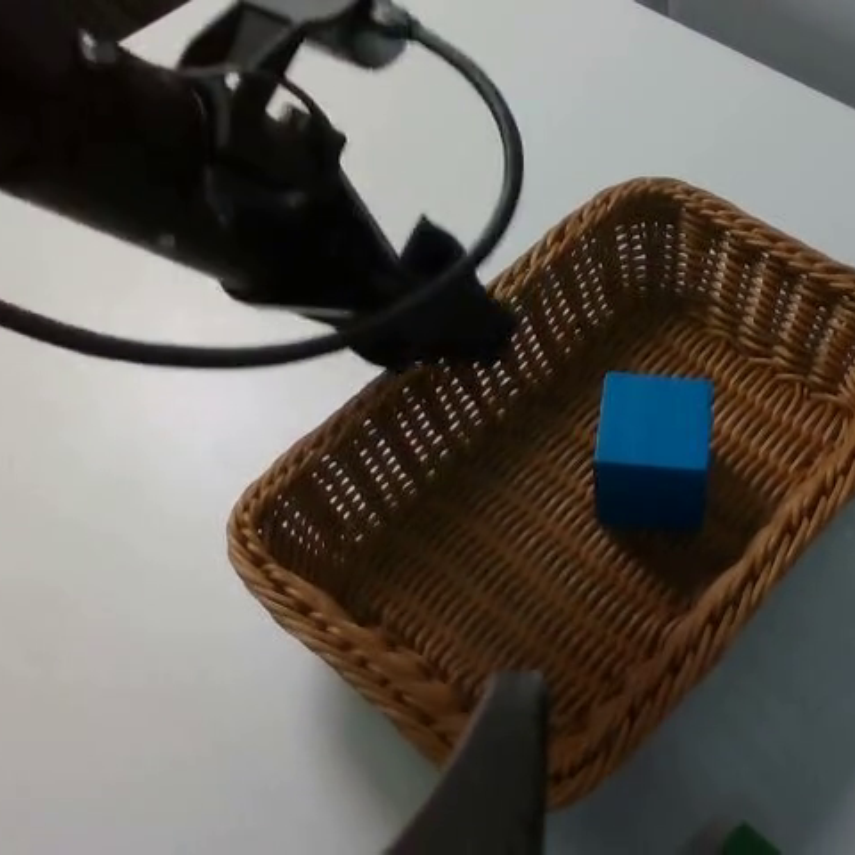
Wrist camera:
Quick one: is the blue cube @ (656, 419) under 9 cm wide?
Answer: yep
